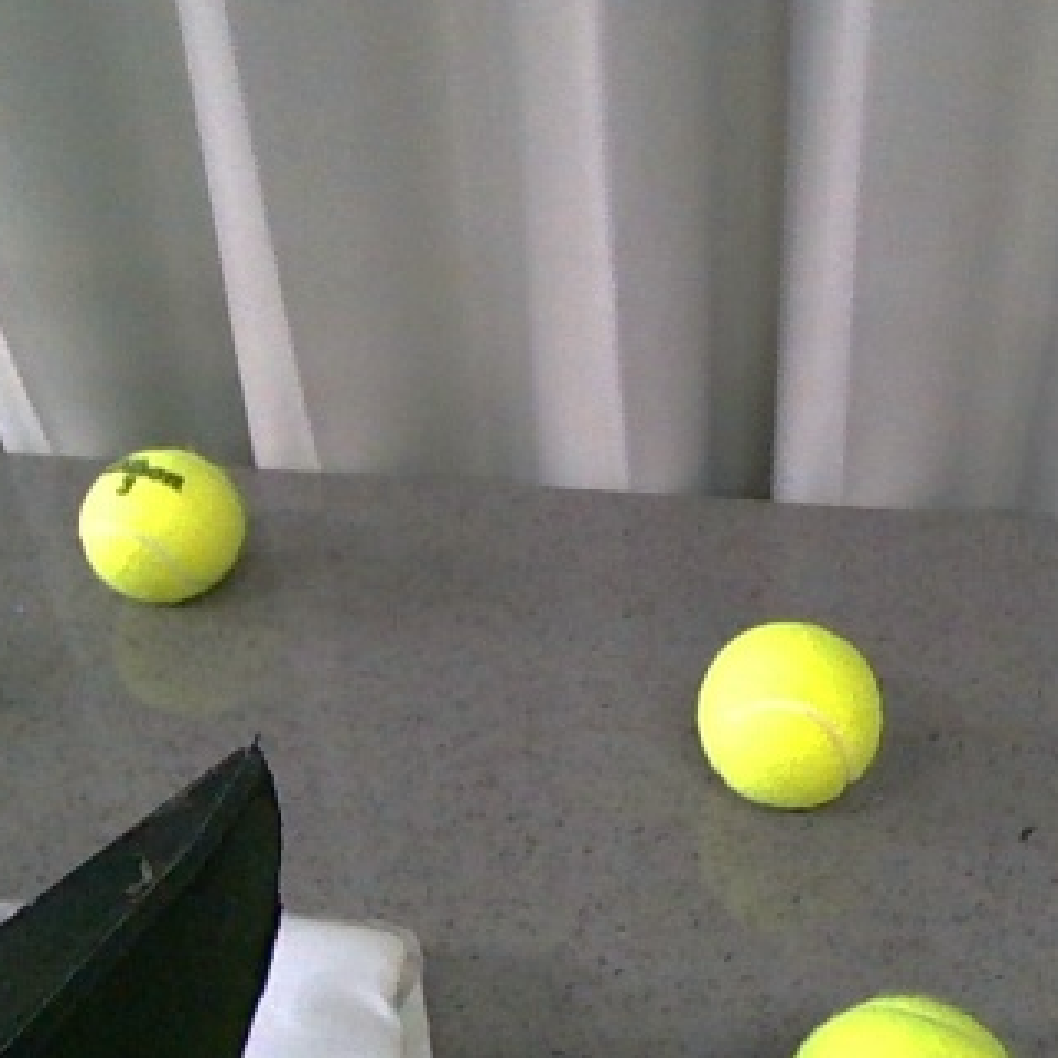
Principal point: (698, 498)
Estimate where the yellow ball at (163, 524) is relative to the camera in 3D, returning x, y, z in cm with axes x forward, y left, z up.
(57.2, 23.3, -1.1)

